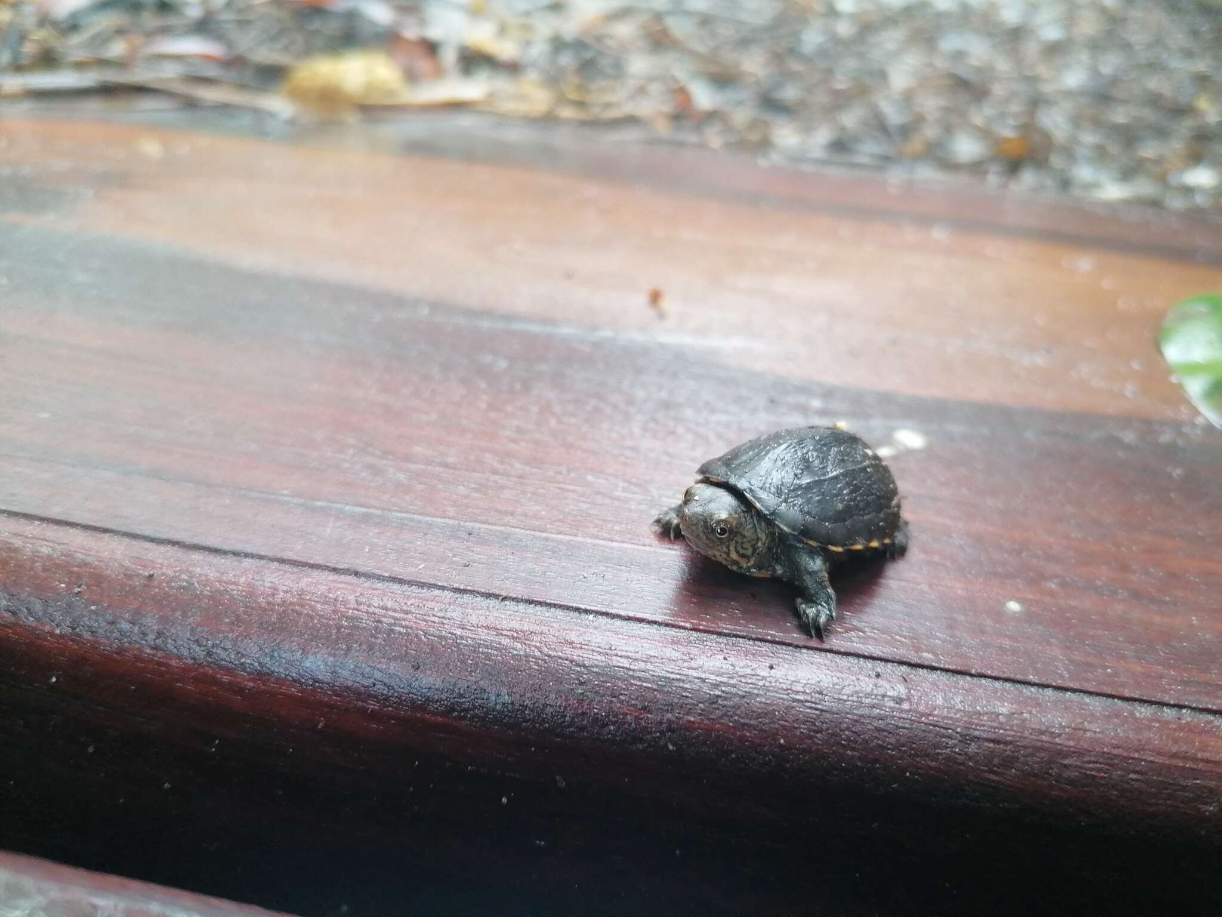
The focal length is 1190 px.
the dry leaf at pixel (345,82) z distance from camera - 17.2 inches
